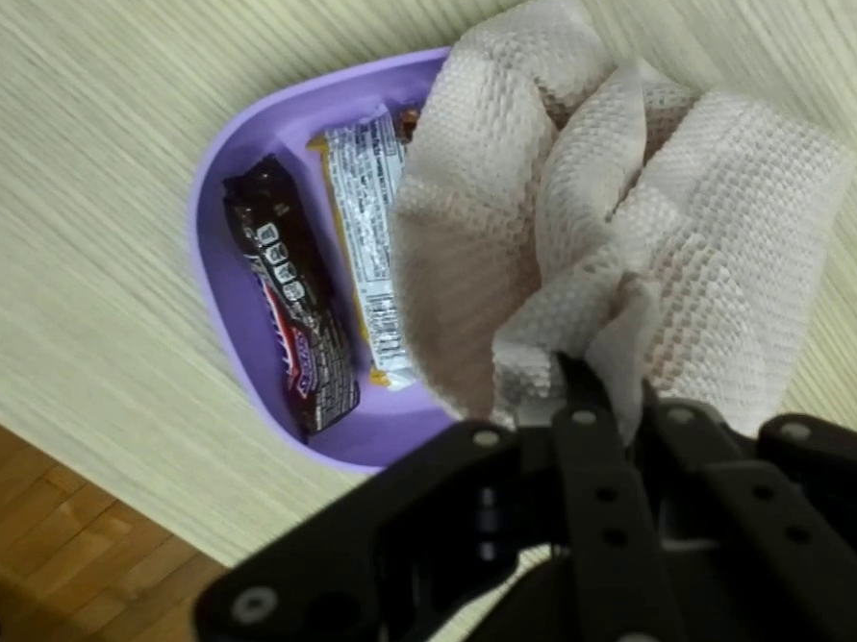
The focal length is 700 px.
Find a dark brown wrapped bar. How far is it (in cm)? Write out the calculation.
Position in the image: (295, 300)
Edge pixels: (251, 167), (336, 421)
Span in the image = sqrt((336 - 251)^2 + (421 - 167)^2) = 268 px
Actual span: about 11.7 cm
Depth = focal length * actual span / span in the image = 700 * 11.7 / 268 = 30.6 cm
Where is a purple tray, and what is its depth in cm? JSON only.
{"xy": [387, 430], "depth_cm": 34.8}
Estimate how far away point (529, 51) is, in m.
0.24
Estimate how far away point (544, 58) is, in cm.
24.6
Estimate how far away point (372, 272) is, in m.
0.29
